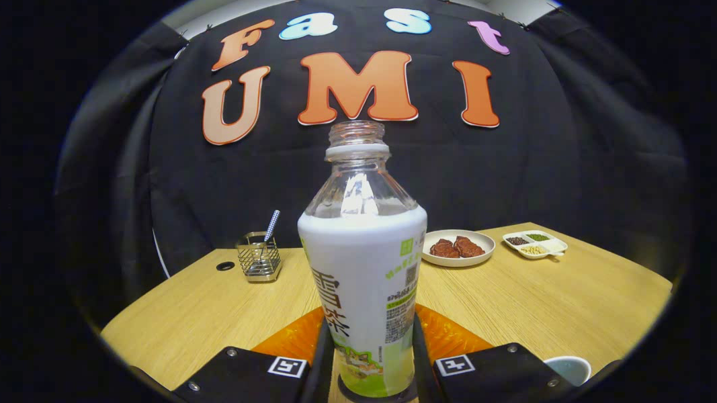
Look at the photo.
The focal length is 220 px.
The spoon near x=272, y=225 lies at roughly 18.0 inches from the camera.
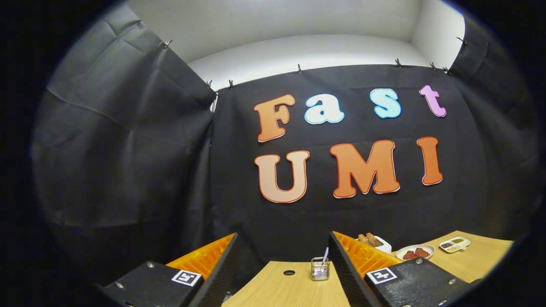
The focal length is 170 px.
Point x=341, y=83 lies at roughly 37.8 inches from the camera.
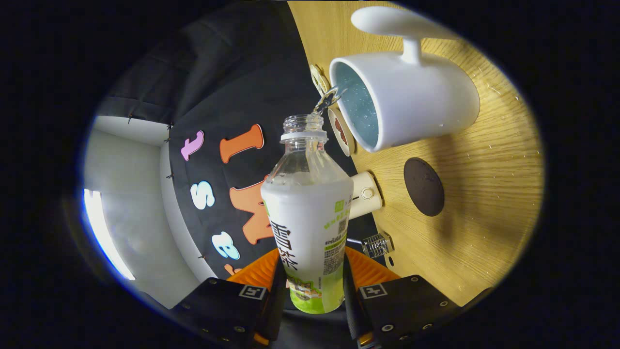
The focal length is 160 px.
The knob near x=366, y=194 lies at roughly 15.0 inches from the camera.
